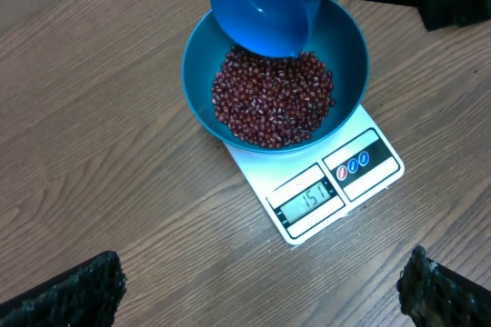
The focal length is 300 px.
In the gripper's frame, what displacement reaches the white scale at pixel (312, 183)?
Right by 48 mm / down by 86 mm / forward by 207 mm

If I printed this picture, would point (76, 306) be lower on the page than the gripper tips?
Yes

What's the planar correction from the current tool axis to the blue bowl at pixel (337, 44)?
Right by 71 mm / up by 50 mm

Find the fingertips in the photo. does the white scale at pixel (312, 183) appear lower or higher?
Higher

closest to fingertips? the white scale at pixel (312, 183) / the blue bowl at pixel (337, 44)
The white scale

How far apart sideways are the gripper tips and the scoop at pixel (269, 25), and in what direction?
Right by 2 mm

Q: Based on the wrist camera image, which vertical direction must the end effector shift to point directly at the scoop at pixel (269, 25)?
Up

